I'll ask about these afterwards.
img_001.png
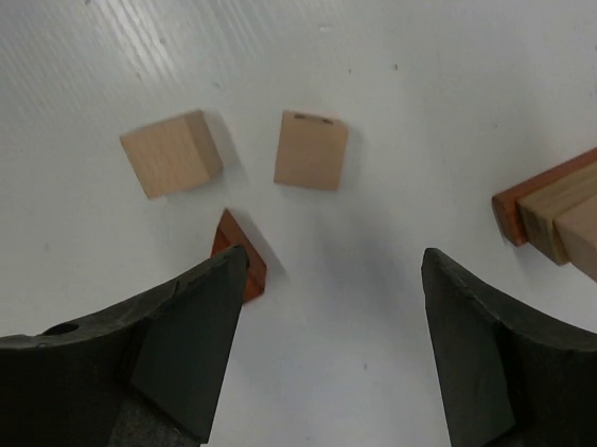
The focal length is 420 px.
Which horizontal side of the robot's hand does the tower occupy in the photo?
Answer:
right
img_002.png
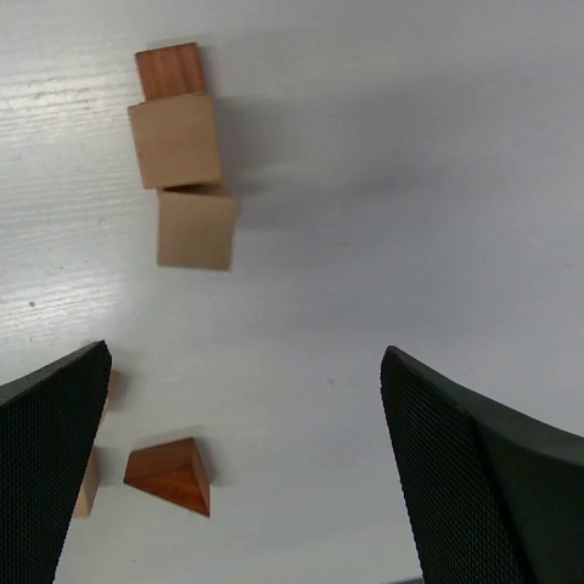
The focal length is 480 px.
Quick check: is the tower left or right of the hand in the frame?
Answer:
left
